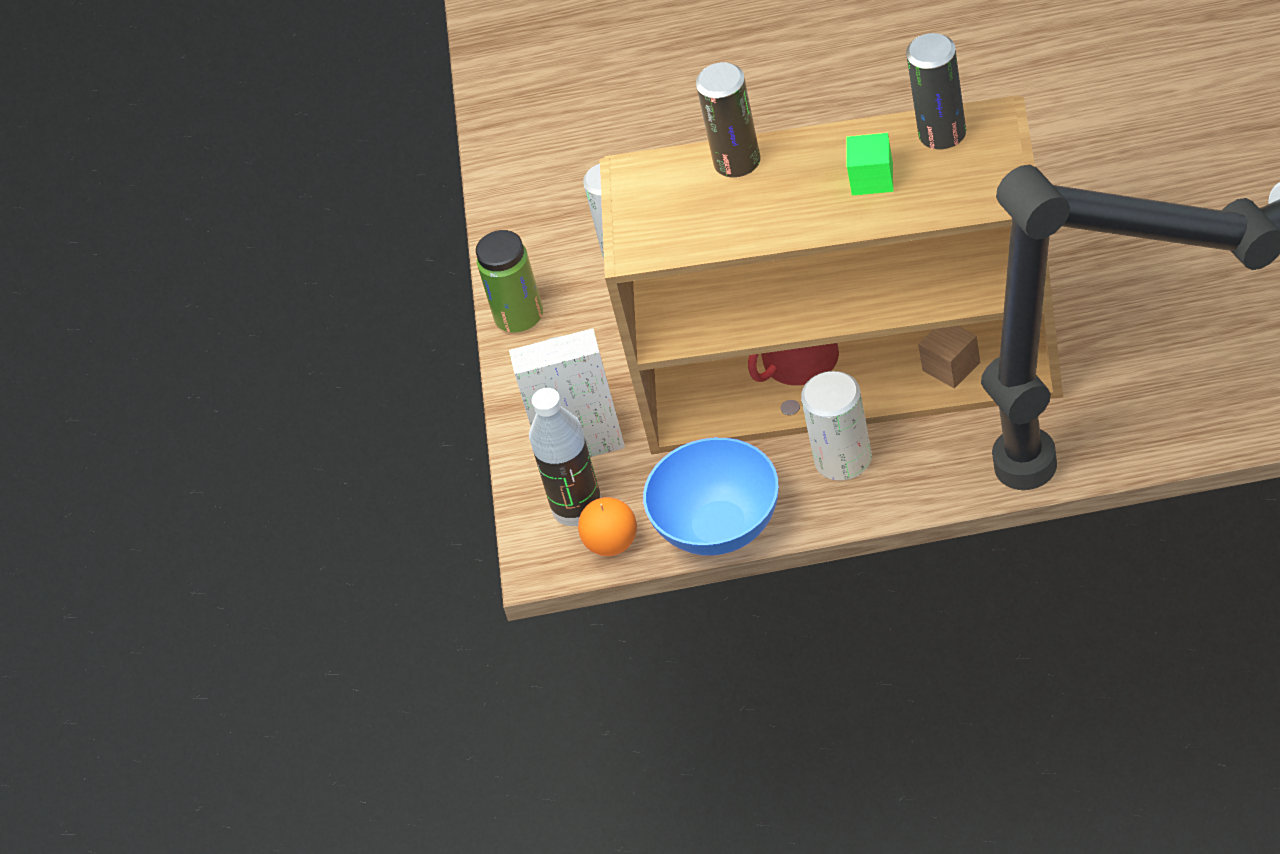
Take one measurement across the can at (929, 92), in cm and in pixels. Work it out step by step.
Real span ≈ 5.3 cm
Edge pixels: (912, 95), (960, 88)
Span in pixels = √((960 − 912)² + (95 − 88)²) = 49 px
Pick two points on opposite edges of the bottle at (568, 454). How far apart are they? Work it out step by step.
Real span ≈ 5.8 cm
Edge pixels: (537, 463), (587, 449)
Span in pixels = √((587 − 537)² + (463 − 449)²) = 52 px
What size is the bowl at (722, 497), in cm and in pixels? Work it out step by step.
Real span ≈ 15.1 cm
Edge pixels: (643, 497), (777, 497)
Span in pixels = 777 − 643 = 134 px
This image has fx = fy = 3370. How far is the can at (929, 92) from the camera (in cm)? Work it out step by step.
Depth = focal length × real span ÷ span in pixels = 3370 × 5.3 ÷ 49 = 364.5 cm
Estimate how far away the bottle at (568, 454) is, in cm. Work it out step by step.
Depth = focal length × real span ÷ span in pixels = 3370 × 5.8 ÷ 52 = 375.9 cm
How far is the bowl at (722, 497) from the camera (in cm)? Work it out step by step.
Depth = focal length × real span ÷ span in pixels = 3370 × 15.1 ÷ 134 = 379.8 cm
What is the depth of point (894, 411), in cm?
386.2
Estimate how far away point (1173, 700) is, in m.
4.532
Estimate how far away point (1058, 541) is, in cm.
473.4
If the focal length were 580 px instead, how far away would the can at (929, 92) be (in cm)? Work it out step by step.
Depth = focal length × real span ÷ span in pixels = 580 × 5.3 ÷ 49 = 62.7 cm
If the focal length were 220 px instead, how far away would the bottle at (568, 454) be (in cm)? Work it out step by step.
Depth = focal length × real span ÷ span in pixels = 220 × 5.8 ÷ 52 = 24.5 cm
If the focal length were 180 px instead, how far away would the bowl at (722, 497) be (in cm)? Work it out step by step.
Depth = focal length × real span ÷ span in pixels = 180 × 15.1 ÷ 134 = 20.3 cm
